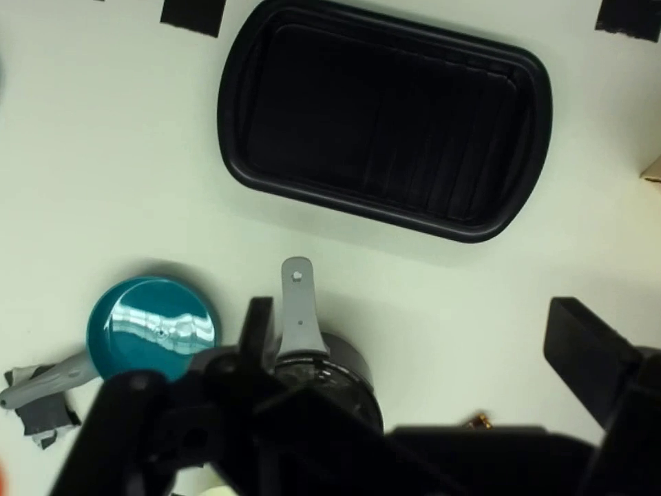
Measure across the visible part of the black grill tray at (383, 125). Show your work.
Physical span ~ 25.9 cm
Edges: (222, 76), (545, 159)
Span in pixels = sqrt((545 - 222)**2 + (159 - 76)**2) = 333 px
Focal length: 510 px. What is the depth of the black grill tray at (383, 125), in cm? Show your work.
Depth = focal length * physical span / span in pixels = 510 * 25.9 / 333 = 39.7 cm
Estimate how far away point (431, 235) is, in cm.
42.7
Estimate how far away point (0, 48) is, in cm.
42.9
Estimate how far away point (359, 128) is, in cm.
41.4
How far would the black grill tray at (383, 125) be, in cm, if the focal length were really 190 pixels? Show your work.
Depth = focal length * physical span / span in pixels = 190 * 25.9 / 333 = 14.8 cm
